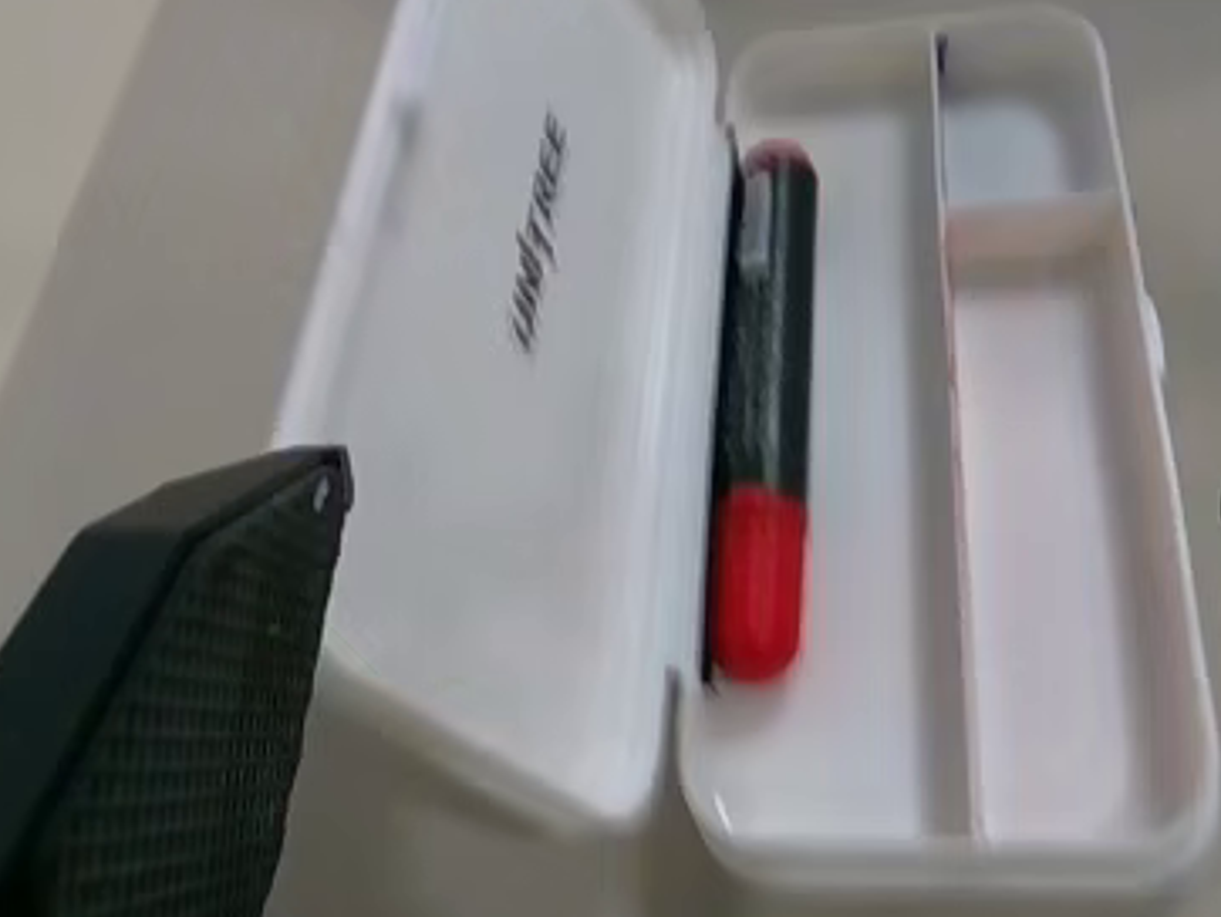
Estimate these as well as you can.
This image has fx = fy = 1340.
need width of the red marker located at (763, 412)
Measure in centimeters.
1.7 centimeters

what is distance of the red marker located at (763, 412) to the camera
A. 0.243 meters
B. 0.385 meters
A

